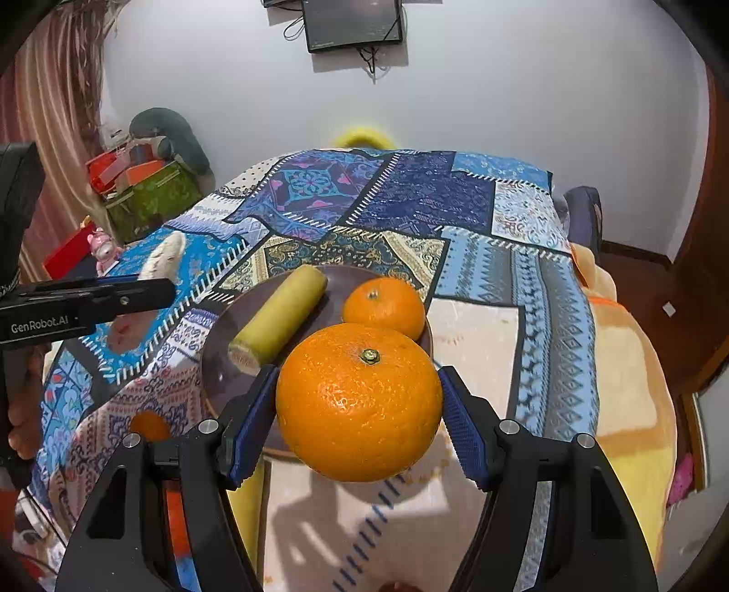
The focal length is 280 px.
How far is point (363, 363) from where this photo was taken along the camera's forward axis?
91 mm

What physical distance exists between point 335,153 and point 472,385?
52.3 centimetres

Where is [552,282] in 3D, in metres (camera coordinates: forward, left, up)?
(0.267, -0.227, 0.022)

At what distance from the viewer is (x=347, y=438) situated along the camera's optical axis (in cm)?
7.9

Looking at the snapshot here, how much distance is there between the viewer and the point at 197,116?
1.114m

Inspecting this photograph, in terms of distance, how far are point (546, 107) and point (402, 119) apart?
2.232 feet

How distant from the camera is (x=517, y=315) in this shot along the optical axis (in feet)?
0.770

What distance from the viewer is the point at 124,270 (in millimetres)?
315

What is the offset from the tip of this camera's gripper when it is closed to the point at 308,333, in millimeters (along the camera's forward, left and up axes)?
(116, 43, 9)

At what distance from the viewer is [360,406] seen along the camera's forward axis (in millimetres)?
82

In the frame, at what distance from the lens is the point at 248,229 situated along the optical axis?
0.365 metres

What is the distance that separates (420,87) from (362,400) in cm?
128.0

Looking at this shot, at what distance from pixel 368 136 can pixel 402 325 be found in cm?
118.3

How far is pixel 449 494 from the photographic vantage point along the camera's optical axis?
0.144 metres

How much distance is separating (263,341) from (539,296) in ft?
0.880

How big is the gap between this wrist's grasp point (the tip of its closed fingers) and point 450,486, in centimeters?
10.7

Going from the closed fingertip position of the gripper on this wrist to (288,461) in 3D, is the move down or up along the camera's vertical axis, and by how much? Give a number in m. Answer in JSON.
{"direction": "down", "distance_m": 0.074}

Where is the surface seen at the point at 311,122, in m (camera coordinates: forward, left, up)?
(1.115, 0.204, 0.834)

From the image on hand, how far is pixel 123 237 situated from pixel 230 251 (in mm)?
1482

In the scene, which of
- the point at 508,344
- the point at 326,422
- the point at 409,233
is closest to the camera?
the point at 326,422

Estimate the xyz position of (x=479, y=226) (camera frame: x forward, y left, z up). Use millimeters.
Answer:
(357, -173, 104)

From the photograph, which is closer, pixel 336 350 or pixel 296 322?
pixel 336 350

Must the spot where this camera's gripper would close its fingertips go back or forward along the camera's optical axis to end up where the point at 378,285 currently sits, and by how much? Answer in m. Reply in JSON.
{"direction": "forward", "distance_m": 0.086}

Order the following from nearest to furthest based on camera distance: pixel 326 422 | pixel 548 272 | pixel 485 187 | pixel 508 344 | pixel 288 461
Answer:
1. pixel 326 422
2. pixel 288 461
3. pixel 508 344
4. pixel 548 272
5. pixel 485 187

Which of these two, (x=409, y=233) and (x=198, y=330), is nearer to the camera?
(x=198, y=330)

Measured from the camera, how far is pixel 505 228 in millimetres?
350

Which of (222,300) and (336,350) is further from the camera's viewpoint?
(222,300)
